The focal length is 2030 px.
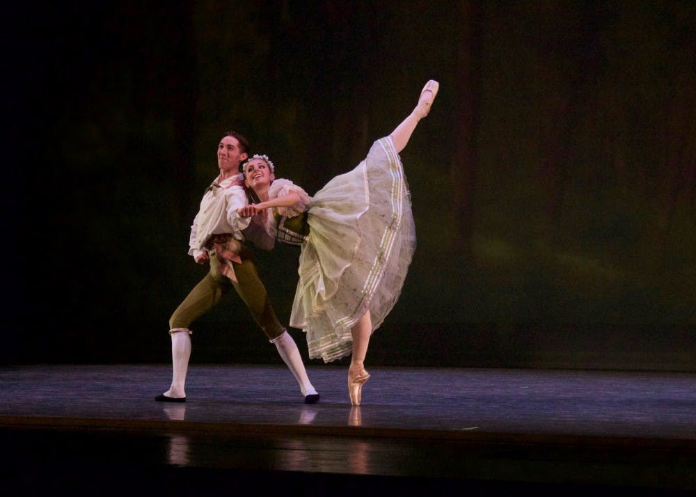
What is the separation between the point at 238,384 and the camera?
40.2 feet

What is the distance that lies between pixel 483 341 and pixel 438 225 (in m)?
0.91

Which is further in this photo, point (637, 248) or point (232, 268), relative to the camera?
point (637, 248)

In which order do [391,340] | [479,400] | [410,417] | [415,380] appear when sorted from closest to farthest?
[410,417] < [479,400] < [415,380] < [391,340]

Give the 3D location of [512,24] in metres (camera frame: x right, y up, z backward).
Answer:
(1.17, 1.59, -14.48)

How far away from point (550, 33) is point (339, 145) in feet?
6.04

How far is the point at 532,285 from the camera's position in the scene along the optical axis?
14352mm

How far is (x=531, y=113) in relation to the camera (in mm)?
14352

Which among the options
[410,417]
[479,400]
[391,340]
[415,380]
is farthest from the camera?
[391,340]

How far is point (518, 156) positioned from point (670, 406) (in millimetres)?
4905

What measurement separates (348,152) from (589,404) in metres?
5.59

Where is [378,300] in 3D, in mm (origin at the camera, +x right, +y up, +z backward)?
(141, -241, -9445)

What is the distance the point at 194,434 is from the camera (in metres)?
7.93

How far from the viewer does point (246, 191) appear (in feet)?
31.9

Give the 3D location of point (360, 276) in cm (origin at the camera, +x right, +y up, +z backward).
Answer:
(6, -13, -926)

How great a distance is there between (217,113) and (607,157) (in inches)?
129

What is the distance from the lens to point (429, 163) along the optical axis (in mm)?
14687

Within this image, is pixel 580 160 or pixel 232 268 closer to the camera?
pixel 232 268

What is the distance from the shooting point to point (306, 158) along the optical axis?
50.0 ft

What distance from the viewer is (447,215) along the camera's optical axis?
576 inches

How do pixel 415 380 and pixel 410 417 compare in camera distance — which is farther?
pixel 415 380

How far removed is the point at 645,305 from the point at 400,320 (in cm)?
196

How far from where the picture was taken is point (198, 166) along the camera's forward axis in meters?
15.8
